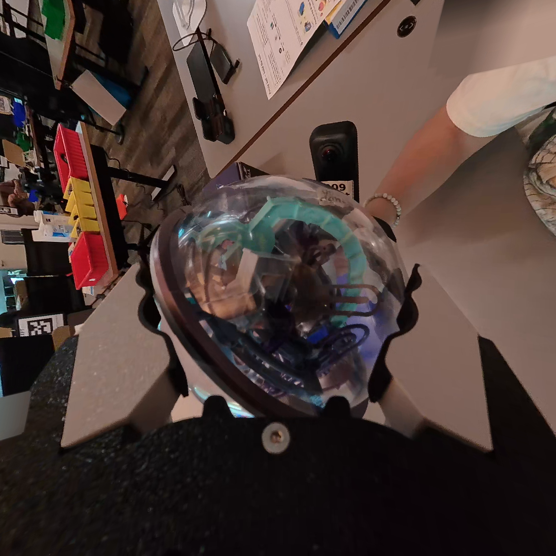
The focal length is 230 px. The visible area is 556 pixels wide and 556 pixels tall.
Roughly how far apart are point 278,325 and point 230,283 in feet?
0.10

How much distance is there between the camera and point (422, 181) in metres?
0.32

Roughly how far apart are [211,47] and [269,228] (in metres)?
1.13

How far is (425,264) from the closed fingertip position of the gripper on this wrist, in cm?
46.4

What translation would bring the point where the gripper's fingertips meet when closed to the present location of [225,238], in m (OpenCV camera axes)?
(-0.027, -0.006, -0.034)

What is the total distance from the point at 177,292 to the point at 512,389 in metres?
0.12

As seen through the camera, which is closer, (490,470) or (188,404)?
(490,470)

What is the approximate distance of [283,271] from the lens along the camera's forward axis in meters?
0.12

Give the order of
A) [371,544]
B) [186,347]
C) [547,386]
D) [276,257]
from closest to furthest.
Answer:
[371,544]
[186,347]
[276,257]
[547,386]

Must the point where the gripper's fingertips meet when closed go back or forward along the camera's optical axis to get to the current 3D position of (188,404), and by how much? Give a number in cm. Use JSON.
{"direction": "forward", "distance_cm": 34.5}

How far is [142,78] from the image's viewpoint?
2553 millimetres

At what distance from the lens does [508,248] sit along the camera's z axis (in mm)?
416

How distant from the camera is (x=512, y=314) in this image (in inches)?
16.46

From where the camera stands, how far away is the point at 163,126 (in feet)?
7.97

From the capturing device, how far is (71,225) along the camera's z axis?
1769 mm

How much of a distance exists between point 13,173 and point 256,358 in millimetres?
5794

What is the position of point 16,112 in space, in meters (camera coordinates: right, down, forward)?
(-4.063, -2.576, 3.631)

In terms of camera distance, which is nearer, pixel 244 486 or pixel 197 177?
pixel 244 486

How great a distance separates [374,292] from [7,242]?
3.92 metres

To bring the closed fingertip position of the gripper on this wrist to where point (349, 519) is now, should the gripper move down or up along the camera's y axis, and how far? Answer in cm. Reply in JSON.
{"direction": "down", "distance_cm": 5.6}

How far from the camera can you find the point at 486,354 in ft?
0.24

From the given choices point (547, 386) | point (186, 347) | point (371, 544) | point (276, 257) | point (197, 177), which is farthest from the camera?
point (197, 177)

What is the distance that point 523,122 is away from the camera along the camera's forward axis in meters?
0.40

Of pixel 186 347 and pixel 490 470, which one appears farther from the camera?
pixel 186 347

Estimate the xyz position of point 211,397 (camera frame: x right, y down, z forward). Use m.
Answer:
(-0.018, 0.031, 0.061)

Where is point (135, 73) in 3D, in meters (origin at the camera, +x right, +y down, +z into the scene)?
(-1.657, -2.382, 2.716)

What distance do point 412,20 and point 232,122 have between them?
55.5 centimetres
